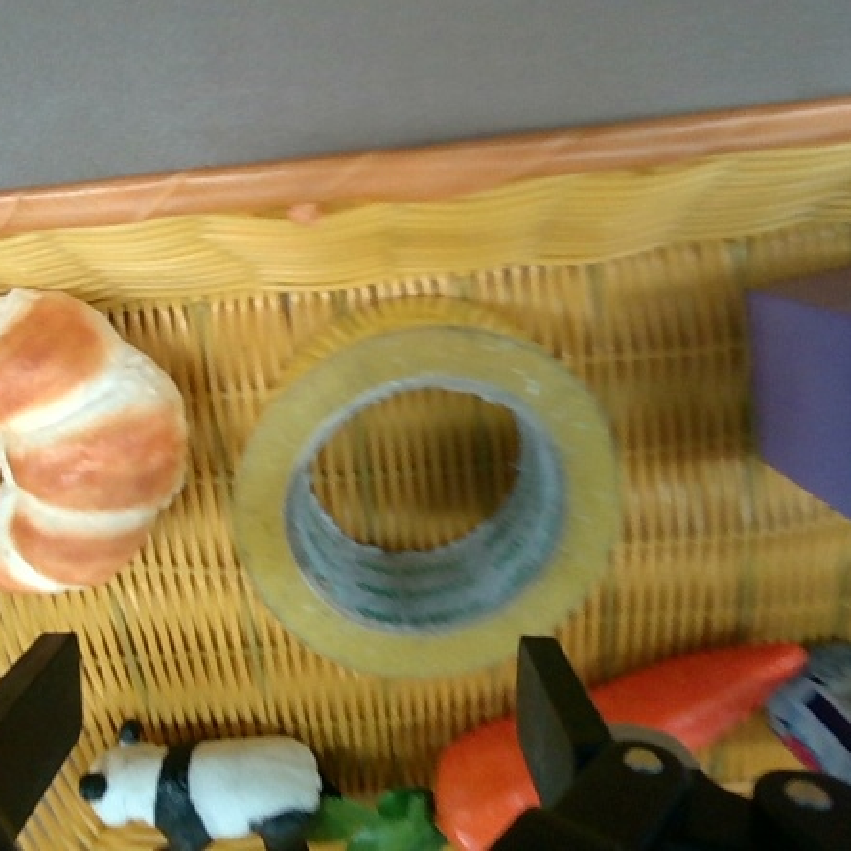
How far does the camera sit from the croissant, in centimetres? -> 21.0 centimeters.
will need to grip the tape, how wide is it
(in centimetres) -> 11.0 centimeters.
